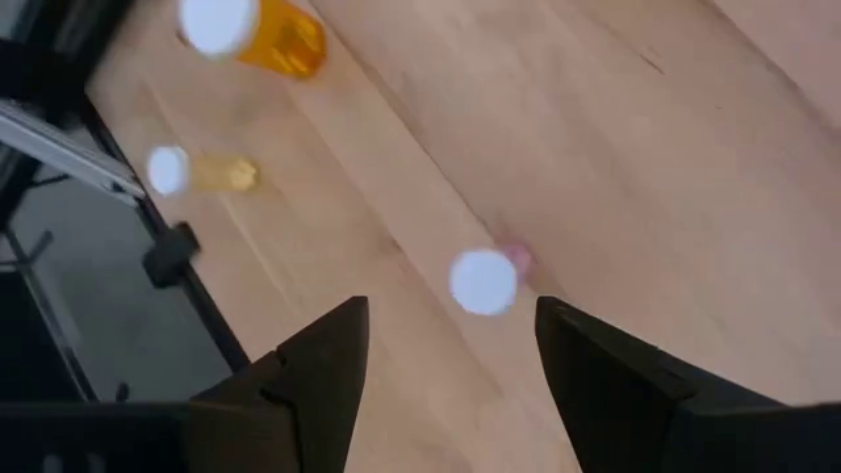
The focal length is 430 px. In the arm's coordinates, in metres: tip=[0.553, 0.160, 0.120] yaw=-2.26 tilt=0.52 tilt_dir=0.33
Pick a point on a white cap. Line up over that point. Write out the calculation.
White cap: at (482, 271)
Where the gripper would land: (512, 275)
Gap right in the picture ≈ -0.011 m
Gap up in the picture ≈ 0.001 m
Picture right, in the arm's axes = (cos(yaw), sin(yaw)) = (cos(-2.26), sin(-2.26)) = (-0.636, -0.772)
Picture up, in the arm's axes = (-sin(yaw), cos(yaw)) = (0.772, -0.636)
Move = gap right * picture right + gap up * picture up = -0.011 * (-0.636, -0.772) + 0.001 * (0.772, -0.636) = (0.008, 0.008) m
Target = tip + move = (0.553, 0.160) + (0.008, 0.008) = (0.561, 0.168) m
Length of the move = sqrt(0.008^2 + 0.008^2) = 0.011 m
Lined up to begin with (within 0.02 m)? 0.011 < 0.02, so yes
